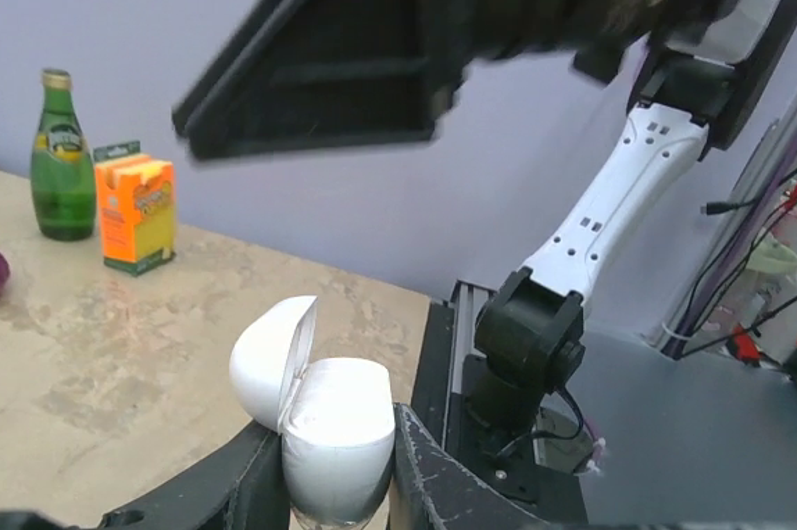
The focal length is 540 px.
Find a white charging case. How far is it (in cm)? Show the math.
Location: (329, 407)
Endpoints: (272, 307), (376, 507)
Span in pixels = sqrt((376 - 272)^2 + (507 - 307)^2) = 225 px
Real span ≈ 4.9 cm
Depth = focal length * real span / span in pixels = 540 * 4.9 / 225 = 11.8 cm
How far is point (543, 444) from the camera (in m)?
0.514
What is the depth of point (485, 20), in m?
0.186
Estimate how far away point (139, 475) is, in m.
0.395
